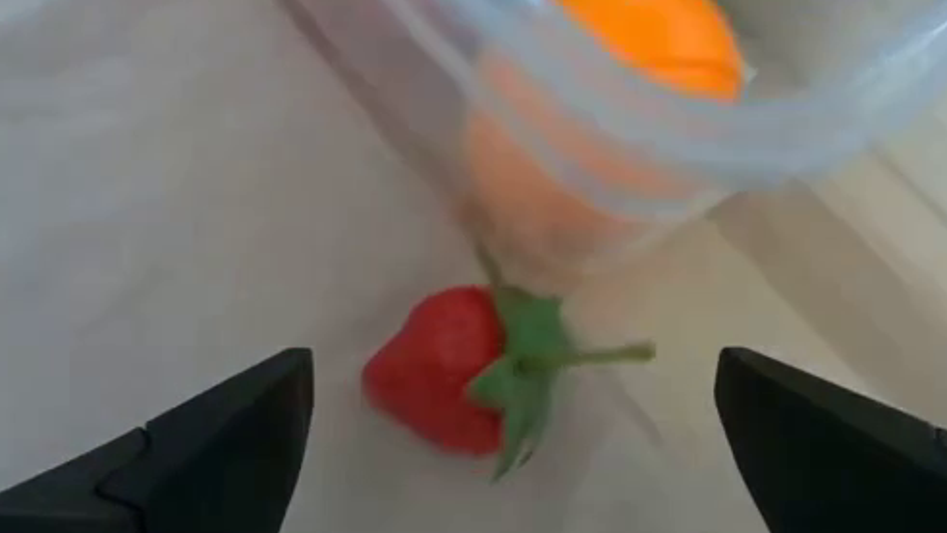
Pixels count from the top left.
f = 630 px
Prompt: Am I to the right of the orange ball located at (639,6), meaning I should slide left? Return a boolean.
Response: False

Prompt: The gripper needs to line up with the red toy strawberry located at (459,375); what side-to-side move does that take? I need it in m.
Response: My estimate is 0.012 m to the left.

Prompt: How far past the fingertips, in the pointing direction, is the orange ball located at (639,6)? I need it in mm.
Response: The orange ball located at (639,6): 26 mm.

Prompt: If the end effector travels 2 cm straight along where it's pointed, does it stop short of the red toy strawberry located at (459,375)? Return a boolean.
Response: False

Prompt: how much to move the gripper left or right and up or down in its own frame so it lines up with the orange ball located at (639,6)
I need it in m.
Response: You'd move 0.021 m to the right and 0.060 m up.

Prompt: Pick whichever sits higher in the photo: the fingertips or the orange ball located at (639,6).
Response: In the photo, the orange ball located at (639,6) appears higher than the fingertips.

